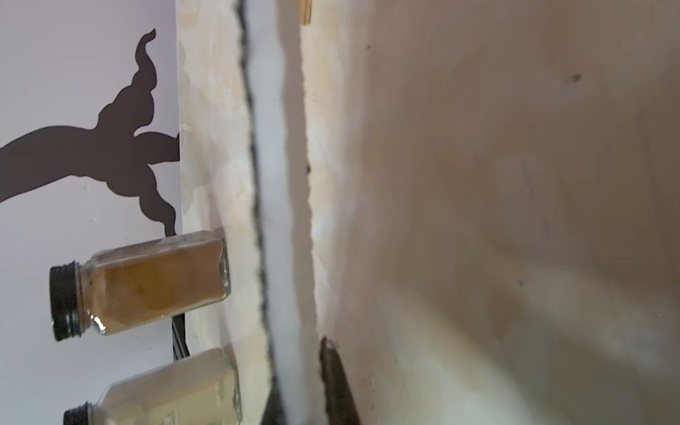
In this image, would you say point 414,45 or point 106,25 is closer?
point 414,45

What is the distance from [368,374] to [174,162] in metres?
0.368

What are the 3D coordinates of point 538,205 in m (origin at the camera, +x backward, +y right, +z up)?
(-0.086, 0.041, 0.002)

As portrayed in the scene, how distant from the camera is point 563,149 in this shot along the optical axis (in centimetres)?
7.9

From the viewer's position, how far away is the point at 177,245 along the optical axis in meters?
0.259

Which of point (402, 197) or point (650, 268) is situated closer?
point (650, 268)

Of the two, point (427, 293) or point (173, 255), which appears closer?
point (427, 293)

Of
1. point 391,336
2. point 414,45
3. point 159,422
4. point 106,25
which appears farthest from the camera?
point 106,25

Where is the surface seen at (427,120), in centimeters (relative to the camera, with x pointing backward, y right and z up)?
(-10.5, 2.3, 2.4)

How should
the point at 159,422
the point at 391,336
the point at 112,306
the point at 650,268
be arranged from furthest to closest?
the point at 159,422, the point at 112,306, the point at 391,336, the point at 650,268

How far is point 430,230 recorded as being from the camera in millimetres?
112

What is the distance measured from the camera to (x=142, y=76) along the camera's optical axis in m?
0.382

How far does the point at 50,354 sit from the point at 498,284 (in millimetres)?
516

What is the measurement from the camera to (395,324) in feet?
0.433

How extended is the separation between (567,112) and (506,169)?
0.017 meters

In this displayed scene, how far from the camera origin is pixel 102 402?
25.5cm

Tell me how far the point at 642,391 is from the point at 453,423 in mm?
52

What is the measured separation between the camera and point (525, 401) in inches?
3.87

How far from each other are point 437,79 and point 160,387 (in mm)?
262

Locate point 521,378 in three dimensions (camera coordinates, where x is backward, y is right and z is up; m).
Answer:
(-0.098, 0.040, -0.034)

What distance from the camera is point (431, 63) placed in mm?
101

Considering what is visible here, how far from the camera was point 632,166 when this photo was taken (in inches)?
2.80
